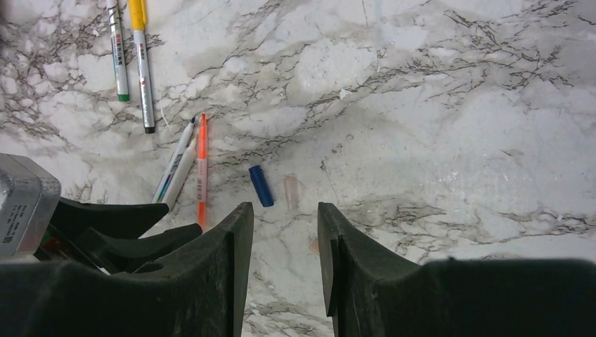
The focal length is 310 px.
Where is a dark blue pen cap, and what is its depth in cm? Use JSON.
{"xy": [257, 177], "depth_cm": 29.5}
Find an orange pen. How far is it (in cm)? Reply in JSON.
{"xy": [202, 142], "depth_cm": 30.9}
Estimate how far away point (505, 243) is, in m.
0.24
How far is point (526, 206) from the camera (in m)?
0.23
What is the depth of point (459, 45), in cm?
22.1
